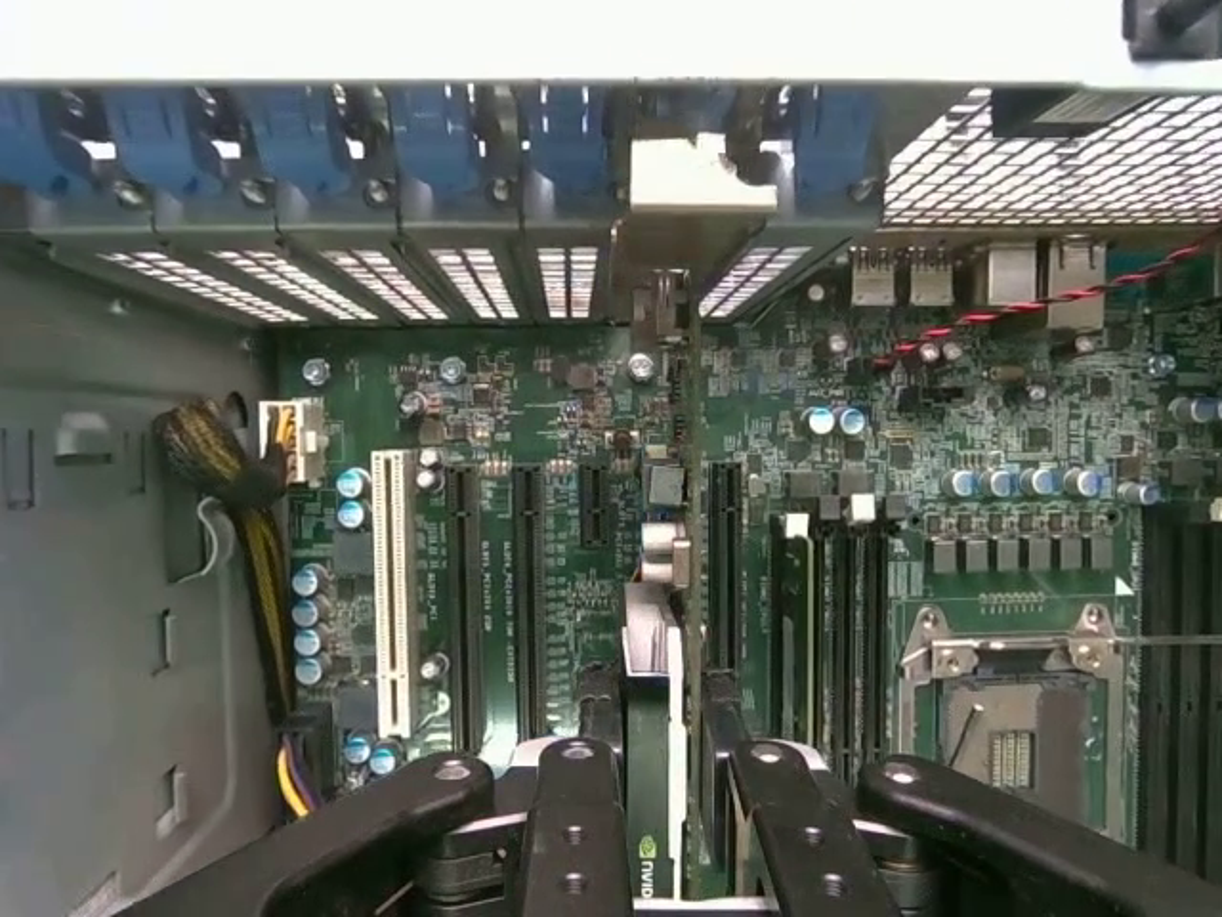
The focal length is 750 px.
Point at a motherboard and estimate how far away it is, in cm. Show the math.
Location: (898, 516)
Edges: (296, 635), (1145, 532)
Span in the image = sqrt((1145 - 296)**2 + (635 - 532)**2) = 855 px
Physical span ~ 27.3 cm
Depth = focal length * physical span / span in the image = 750 * 27.3 / 855 = 23.9 cm
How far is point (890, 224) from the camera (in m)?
0.19
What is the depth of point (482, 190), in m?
0.12
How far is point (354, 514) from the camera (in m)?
0.23
